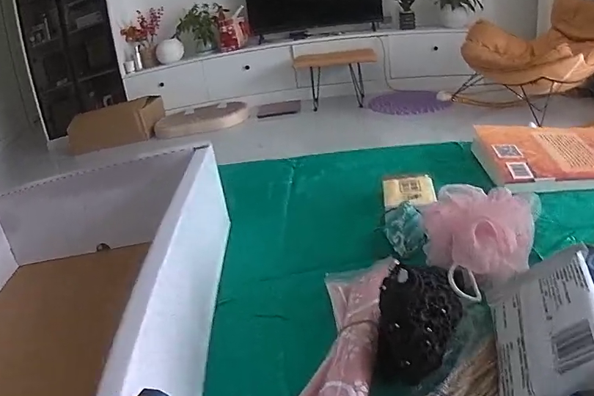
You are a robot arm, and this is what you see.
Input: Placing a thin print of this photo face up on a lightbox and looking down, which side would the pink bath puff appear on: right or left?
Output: right
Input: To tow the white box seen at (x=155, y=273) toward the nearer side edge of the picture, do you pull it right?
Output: no
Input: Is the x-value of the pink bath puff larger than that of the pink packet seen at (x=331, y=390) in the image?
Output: yes
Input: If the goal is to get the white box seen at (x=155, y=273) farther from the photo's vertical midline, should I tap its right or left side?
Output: right
